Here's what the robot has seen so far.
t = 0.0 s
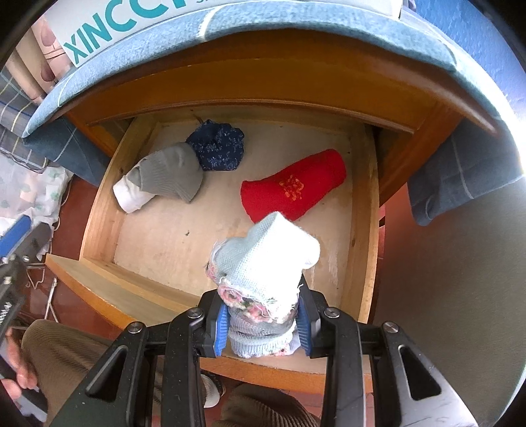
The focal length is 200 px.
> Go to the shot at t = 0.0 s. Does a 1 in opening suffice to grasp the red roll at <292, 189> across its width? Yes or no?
no
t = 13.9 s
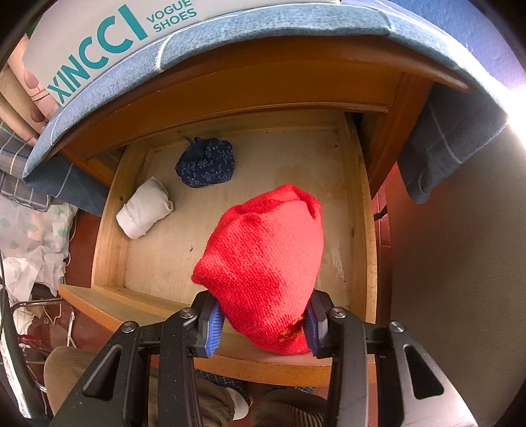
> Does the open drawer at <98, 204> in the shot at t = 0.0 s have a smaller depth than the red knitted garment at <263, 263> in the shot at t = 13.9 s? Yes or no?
no
